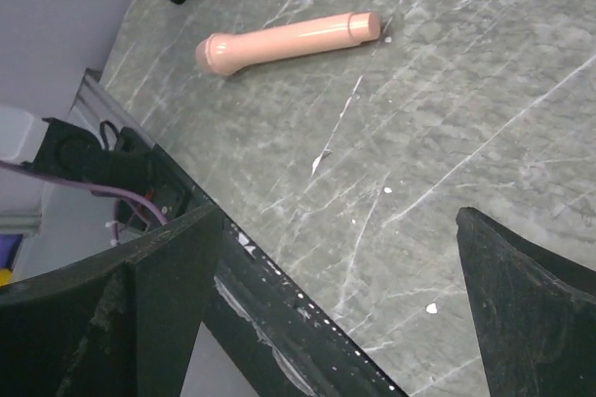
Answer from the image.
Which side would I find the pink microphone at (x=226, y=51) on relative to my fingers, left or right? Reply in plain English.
The lateral correction needed for the pink microphone at (x=226, y=51) is to the left.
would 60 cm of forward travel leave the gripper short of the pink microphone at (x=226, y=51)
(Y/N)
N
